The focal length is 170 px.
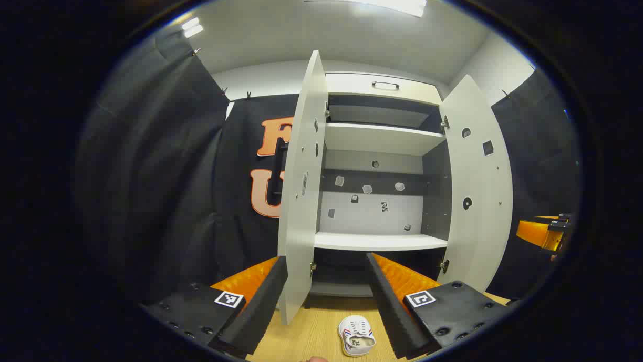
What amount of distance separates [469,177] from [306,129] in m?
0.477

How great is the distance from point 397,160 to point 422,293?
2.543 feet

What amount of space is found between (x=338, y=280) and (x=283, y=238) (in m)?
0.461

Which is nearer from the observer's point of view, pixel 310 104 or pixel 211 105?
pixel 310 104

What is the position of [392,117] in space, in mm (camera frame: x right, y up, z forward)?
(343, 353, 714)

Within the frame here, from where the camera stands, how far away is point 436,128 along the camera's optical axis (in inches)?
21.84

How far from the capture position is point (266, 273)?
113 mm

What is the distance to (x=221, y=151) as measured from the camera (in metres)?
0.940

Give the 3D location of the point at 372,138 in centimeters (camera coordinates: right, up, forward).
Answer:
(20.0, 18.9, 62.4)

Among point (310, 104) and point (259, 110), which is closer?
point (310, 104)

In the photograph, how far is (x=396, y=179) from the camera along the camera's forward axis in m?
0.737

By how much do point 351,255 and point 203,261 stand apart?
85.1 cm

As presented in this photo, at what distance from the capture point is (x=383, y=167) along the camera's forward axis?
29.50 inches

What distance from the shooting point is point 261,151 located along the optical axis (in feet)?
3.308

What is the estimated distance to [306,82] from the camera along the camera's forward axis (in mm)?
304

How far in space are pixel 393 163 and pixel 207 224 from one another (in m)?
1.087

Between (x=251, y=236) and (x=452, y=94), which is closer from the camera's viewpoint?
(x=452, y=94)

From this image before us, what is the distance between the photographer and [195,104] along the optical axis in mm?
654

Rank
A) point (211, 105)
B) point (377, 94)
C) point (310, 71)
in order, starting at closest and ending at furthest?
point (310, 71), point (377, 94), point (211, 105)

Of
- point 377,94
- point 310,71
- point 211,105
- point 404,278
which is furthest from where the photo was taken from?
point 211,105

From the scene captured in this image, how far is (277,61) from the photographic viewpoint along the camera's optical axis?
162.6 centimetres

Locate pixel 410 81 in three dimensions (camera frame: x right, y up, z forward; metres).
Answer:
(0.395, 0.509, 0.553)

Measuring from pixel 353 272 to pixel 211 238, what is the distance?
828 mm
